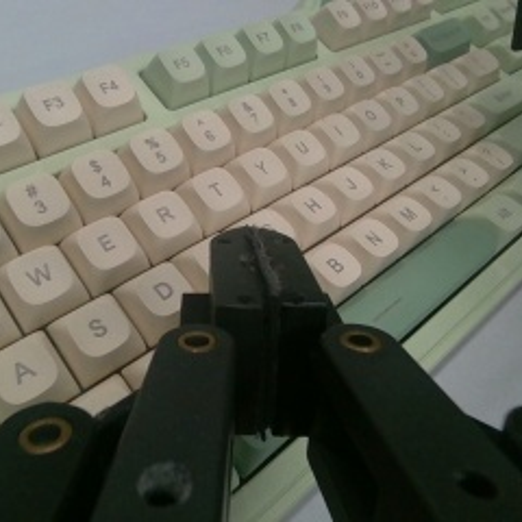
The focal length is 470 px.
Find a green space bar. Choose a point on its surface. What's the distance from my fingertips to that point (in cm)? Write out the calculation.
Where the fingertips would meet: pixel (242, 269), depth ≈ 11.2 cm
Green space bar: pixel (401, 299), depth ≈ 13.6 cm
Ahead = object depth - fingertip depth = 13.6 - 11.2 = 2.4 cm
Right of the fingertips ≈ 4.8 cm
Down from the fingertips ≈ 0.9 cm
Distance = sqrt(ahead^2 + right^2 + down^2) = sqrt(2.4^2 + 4.8^2 + 0.9^2) = 5.4 cm
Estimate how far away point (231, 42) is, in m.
0.169
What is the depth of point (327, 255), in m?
0.137
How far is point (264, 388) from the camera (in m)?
0.077
